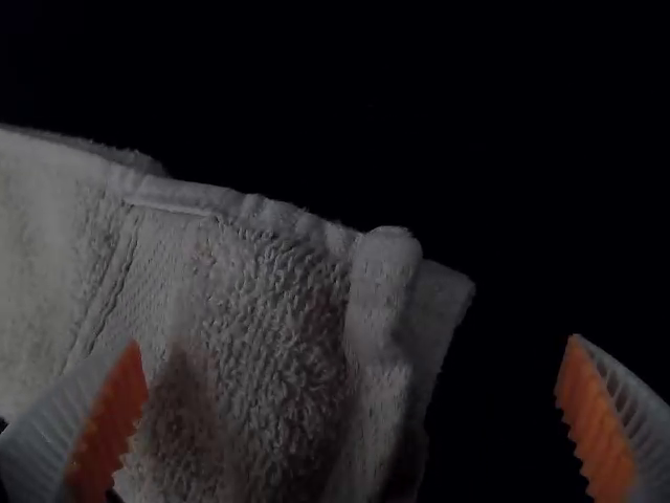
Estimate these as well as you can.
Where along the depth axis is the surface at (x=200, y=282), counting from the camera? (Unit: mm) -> 131
